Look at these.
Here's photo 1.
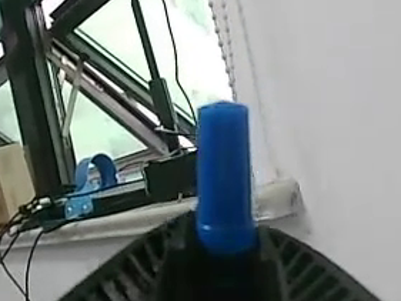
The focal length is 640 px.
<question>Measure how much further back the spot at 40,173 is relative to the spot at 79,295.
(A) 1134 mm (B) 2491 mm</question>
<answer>(A) 1134 mm</answer>
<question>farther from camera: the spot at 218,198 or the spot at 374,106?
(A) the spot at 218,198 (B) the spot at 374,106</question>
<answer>(B) the spot at 374,106</answer>
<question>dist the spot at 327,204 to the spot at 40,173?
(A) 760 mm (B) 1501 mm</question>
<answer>(A) 760 mm</answer>
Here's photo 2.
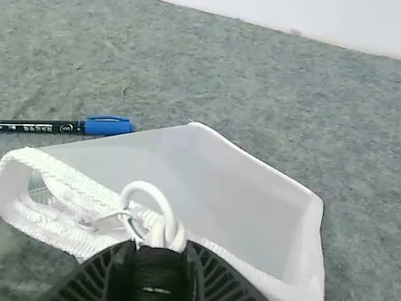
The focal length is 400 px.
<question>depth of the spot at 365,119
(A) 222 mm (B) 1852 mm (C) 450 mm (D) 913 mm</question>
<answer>(C) 450 mm</answer>
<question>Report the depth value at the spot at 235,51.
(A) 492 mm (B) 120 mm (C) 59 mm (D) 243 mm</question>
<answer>(A) 492 mm</answer>
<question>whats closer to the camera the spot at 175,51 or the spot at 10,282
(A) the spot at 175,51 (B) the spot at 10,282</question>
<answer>(B) the spot at 10,282</answer>
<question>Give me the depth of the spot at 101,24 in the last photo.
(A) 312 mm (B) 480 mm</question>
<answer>(B) 480 mm</answer>
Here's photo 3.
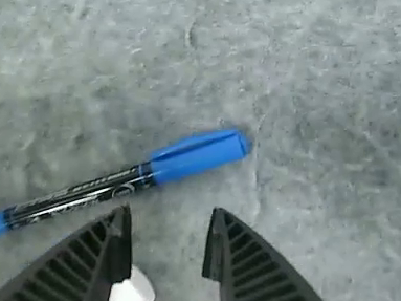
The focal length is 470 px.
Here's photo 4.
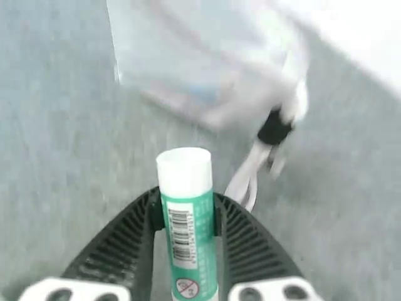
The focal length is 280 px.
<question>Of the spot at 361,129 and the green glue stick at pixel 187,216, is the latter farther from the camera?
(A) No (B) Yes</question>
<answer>(A) No</answer>
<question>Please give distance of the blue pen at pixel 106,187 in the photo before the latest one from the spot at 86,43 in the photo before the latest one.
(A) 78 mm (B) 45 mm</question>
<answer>(A) 78 mm</answer>
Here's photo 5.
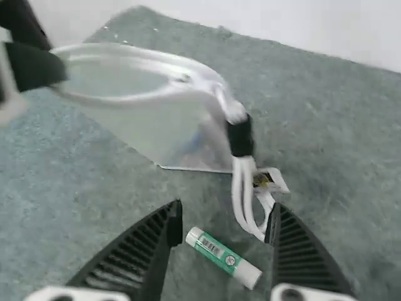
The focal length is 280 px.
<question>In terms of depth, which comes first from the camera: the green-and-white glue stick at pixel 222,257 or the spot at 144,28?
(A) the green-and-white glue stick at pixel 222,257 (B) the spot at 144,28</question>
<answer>(A) the green-and-white glue stick at pixel 222,257</answer>
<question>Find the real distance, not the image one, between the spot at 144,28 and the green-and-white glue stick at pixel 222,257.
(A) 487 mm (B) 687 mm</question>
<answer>(A) 487 mm</answer>
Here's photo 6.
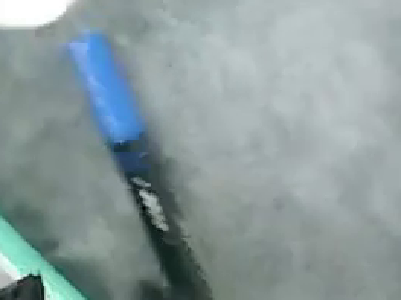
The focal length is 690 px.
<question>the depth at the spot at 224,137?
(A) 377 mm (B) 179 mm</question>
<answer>(B) 179 mm</answer>
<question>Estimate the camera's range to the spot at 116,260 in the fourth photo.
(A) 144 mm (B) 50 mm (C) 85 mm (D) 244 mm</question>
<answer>(C) 85 mm</answer>
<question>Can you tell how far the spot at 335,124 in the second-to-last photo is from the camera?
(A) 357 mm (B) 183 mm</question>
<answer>(A) 357 mm</answer>
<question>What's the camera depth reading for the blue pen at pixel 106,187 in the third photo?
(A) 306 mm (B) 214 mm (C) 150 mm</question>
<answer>(B) 214 mm</answer>
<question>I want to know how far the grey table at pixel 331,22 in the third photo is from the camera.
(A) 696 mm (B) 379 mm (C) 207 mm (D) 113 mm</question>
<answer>(C) 207 mm</answer>
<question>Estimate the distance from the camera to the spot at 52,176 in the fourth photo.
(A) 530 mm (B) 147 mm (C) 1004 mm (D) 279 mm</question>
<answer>(D) 279 mm</answer>
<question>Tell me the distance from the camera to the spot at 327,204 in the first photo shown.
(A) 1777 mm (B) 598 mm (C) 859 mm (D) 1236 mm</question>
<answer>(B) 598 mm</answer>
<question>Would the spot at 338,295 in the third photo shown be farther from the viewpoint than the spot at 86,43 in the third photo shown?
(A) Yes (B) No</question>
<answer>(B) No</answer>
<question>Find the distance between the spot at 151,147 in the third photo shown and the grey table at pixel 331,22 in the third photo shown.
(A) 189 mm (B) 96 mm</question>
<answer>(B) 96 mm</answer>
